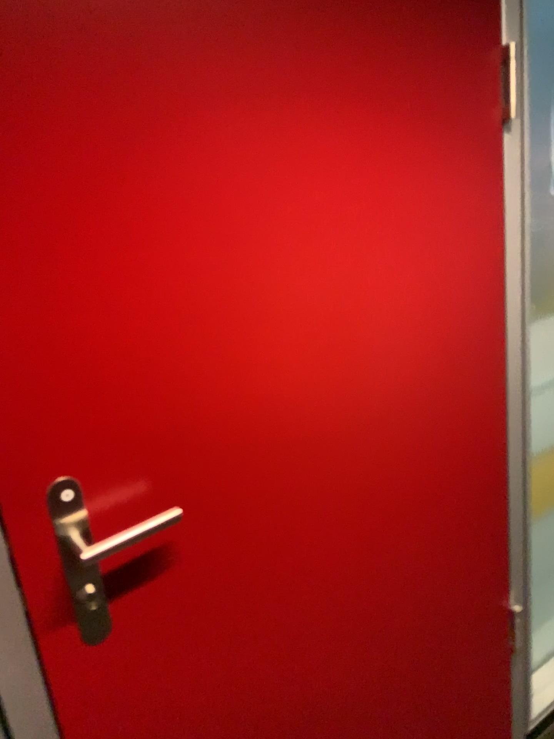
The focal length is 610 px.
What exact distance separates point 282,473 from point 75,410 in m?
0.34

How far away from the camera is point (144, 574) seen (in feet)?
2.67

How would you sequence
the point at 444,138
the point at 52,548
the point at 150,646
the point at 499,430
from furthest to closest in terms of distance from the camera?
the point at 499,430 > the point at 444,138 > the point at 150,646 > the point at 52,548

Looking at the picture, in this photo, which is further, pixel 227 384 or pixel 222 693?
pixel 222 693

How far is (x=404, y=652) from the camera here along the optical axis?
1168 mm

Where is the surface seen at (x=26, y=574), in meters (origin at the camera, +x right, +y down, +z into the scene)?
(-0.30, 0.25, 0.72)

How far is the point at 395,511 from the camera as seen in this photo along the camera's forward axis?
1090mm

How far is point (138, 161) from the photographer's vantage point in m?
0.72

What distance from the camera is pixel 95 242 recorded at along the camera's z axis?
71 cm

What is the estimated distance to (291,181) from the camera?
2.79 feet

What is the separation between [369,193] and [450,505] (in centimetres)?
62

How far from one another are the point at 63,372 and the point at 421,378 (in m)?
0.62

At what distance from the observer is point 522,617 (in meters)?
1.40

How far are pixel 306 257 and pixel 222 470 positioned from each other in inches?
13.0

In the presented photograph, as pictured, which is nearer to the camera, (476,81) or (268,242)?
(268,242)

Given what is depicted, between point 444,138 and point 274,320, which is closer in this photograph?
point 274,320

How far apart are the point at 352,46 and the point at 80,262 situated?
50 cm

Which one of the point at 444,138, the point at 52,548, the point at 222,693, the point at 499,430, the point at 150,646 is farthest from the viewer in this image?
the point at 499,430

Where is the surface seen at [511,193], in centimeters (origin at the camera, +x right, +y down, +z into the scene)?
(44, -31, 113)

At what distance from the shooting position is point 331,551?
1014 millimetres

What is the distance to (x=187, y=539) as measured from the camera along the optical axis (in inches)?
33.3

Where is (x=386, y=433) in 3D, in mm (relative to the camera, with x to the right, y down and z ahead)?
(190, 123, 1044)

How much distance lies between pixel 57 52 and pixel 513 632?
1.43 m
